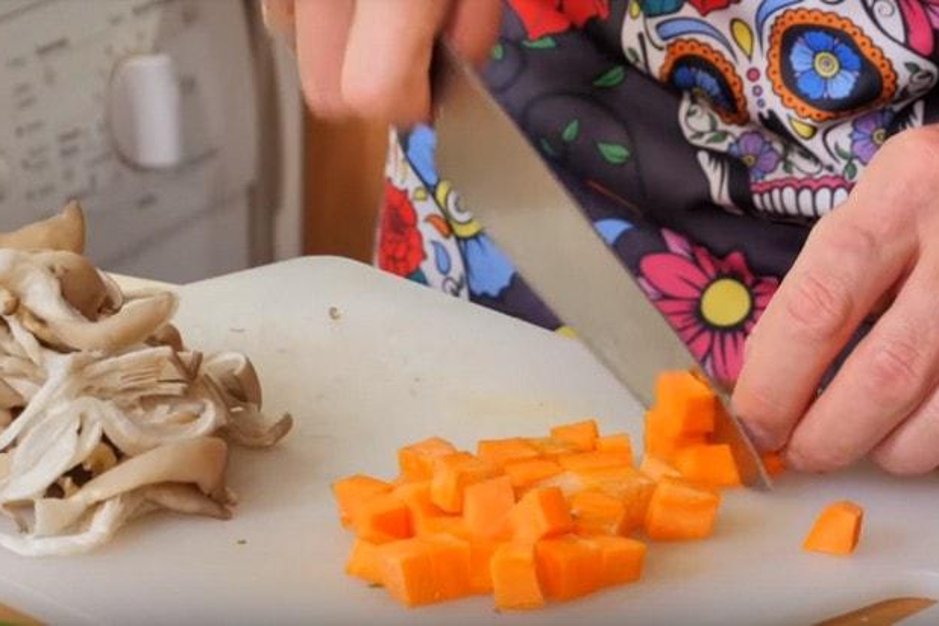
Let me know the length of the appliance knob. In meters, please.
0.06 meters
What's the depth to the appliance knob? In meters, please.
1.43 meters
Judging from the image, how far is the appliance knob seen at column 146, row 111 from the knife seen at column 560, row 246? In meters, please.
0.50 meters
